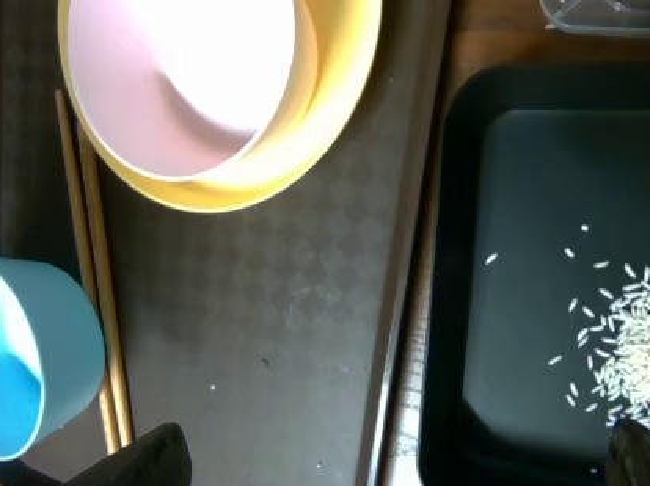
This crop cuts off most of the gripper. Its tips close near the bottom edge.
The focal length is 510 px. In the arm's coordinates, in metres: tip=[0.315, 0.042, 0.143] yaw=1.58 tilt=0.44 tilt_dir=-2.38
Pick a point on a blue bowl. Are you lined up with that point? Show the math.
Blue bowl: at (10, 336)
Spot straight below the gripper: (489, 321)
Offset right in the image ≈ -0.316 m
Offset up in the image ≈ -0.031 m
Image right, in the arm's axes = (cos(yaw), sin(yaw)) = (cos(1.58), sin(1.58)) = (-0.009, 1.000)
Image up, in the arm's axes = (-sin(yaw), cos(yaw)) = (-1.000, -0.009)
Move = offset right × image right + offset up × image up = -0.316 × (-0.009, 1.000) + (-0.031) × (-1.000, -0.009) = (0.034, -0.316) m
Goal = tip + move = (0.315, 0.042) + (0.034, -0.316) = (0.349, -0.274) m
Length of the move = √(0.034² + (-0.316)²) = 0.318 m
Lined up (within 0.02 m)? 0.318 ≥ 0.02, so no
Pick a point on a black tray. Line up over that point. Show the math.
Black tray: at (558, 130)
Spot straight below the gripper: (489, 321)
Offset right in the image ≈ 0.028 m
Offset up in the image ≈ 0.085 m
Image right, in the arm's axes = (cos(yaw), sin(yaw)) = (cos(1.58), sin(1.58)) = (-0.009, 1.000)
Image up, in the arm's axes = (-sin(yaw), cos(yaw)) = (-1.000, -0.009)
Move = offset right × image right + offset up × image up = 0.028 × (-0.009, 1.000) + 0.085 × (-1.000, -0.009) = (-0.085, 0.027) m
Goal = tip + move = (0.315, 0.042) + (-0.085, 0.027) = (0.230, 0.069) m
Length of the move = √((-0.085)² + 0.027²) = 0.089 m
Already lined up (within 0.02 m)? 0.089 ≥ 0.02, so no
